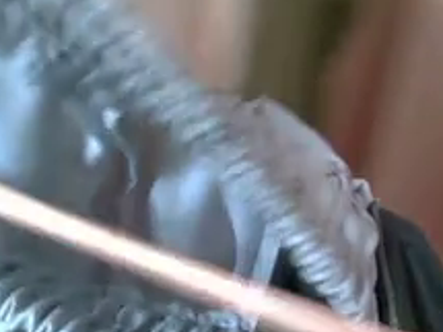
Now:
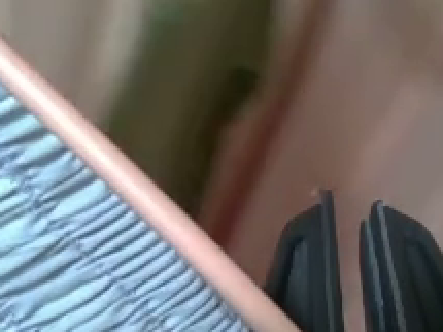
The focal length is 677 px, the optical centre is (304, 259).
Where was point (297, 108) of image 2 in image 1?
[409, 25]
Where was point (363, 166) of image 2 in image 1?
out of view
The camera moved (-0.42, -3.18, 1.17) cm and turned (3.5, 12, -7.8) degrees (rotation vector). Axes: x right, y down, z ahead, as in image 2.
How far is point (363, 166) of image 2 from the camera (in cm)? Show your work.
In image 1: out of view, so can't triangulate
Depth ≈ 67.9 cm
